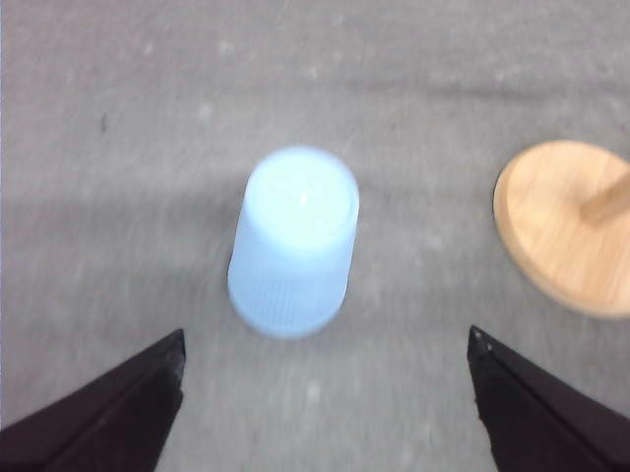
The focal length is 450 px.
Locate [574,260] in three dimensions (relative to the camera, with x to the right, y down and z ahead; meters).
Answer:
(0.190, 0.019, 0.346)

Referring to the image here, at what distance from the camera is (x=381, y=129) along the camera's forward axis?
39.1 centimetres

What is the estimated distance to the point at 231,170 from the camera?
1.157 feet

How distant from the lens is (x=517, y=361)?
0.107 metres

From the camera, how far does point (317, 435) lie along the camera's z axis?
27.9cm

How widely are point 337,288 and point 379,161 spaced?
0.141 metres

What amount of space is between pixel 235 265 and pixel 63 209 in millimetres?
144

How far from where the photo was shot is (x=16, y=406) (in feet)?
0.863

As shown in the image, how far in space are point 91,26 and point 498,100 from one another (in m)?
0.376

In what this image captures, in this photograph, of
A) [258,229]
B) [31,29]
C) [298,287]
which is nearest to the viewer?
[258,229]

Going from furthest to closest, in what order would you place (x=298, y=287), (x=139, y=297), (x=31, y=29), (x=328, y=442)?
(x=31, y=29)
(x=139, y=297)
(x=328, y=442)
(x=298, y=287)

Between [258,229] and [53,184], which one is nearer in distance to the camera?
[258,229]

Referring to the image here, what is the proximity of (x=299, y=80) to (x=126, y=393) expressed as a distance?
0.355m

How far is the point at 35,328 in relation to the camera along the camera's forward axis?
283 mm

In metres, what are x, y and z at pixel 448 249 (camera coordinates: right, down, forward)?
(0.094, 0.011, 0.349)

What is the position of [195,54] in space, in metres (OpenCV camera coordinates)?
(-0.117, -0.161, 0.398)

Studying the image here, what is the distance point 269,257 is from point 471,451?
0.187m

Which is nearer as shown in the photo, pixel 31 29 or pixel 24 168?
pixel 24 168

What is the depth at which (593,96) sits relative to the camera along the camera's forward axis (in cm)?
44.3

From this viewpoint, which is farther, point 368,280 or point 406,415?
point 368,280

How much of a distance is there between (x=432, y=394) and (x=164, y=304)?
189 millimetres

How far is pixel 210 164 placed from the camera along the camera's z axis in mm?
352

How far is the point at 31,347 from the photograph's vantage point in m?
0.278
